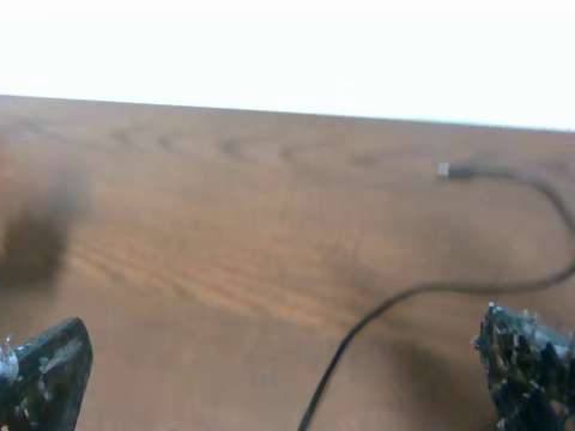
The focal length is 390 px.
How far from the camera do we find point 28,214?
51.6cm

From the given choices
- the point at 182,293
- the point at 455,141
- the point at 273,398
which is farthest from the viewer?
the point at 455,141

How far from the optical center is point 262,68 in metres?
0.572

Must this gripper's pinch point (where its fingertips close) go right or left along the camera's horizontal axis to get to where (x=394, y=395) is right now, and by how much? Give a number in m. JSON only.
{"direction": "right", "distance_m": 0.091}

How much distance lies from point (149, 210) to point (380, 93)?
1.160ft

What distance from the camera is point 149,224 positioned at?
48.0 cm

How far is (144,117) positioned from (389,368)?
1.773 ft

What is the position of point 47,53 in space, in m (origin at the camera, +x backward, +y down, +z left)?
(-0.673, -0.290, 0.429)

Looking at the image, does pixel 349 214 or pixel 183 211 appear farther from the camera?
pixel 183 211

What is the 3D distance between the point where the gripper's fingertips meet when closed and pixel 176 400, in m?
0.288

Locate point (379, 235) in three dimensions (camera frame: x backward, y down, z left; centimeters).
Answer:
(-43.2, 2.2, -10.1)

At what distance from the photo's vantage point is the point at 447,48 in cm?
48.2

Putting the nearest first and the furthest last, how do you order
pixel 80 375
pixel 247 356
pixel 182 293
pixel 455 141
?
1. pixel 80 375
2. pixel 247 356
3. pixel 182 293
4. pixel 455 141

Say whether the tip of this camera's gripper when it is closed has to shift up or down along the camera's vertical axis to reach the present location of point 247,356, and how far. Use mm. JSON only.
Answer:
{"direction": "down", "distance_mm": 95}

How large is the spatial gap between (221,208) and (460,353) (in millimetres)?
302

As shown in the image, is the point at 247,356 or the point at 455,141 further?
the point at 455,141

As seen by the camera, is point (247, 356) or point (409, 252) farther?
point (409, 252)

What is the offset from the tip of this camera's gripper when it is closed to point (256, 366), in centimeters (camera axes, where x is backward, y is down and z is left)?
(-25.3, 10.1, 2.4)

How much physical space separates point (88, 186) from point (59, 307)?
0.640 ft

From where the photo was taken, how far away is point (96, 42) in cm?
62.4

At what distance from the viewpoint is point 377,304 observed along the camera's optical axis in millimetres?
377

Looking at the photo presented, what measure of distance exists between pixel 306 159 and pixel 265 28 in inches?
7.41

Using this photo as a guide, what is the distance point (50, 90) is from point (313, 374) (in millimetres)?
736

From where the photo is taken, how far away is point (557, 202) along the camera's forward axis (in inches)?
17.16

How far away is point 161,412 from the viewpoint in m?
0.330

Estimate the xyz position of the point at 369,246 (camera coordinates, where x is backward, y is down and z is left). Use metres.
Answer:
(-0.424, 0.033, -0.088)

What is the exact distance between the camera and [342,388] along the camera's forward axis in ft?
1.079
